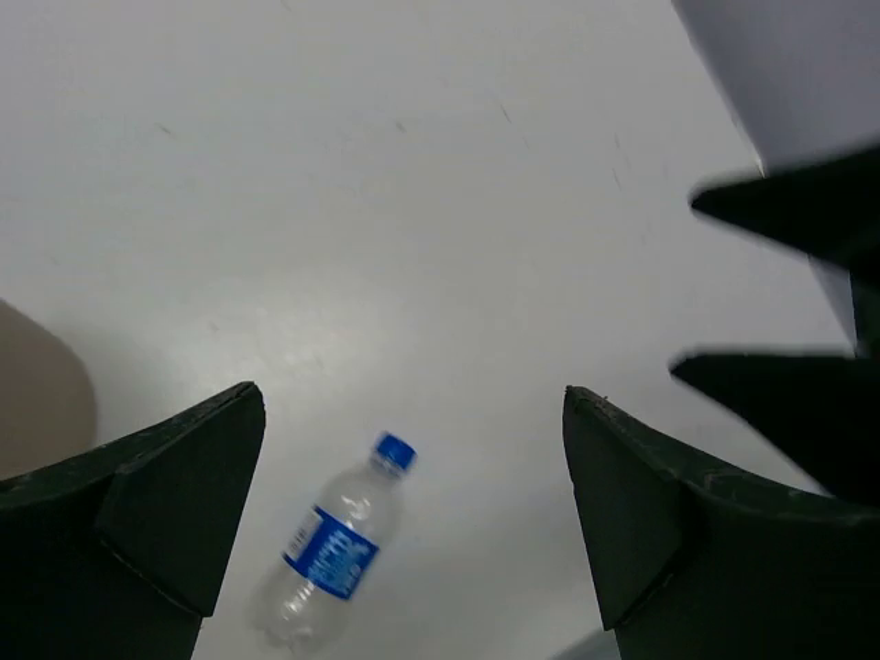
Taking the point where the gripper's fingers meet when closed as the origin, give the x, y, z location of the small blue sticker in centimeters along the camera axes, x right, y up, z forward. (-5.9, -13.0, 20.7)
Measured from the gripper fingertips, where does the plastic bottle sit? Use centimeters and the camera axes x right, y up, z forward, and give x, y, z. (-8.3, -17.5, 21.8)
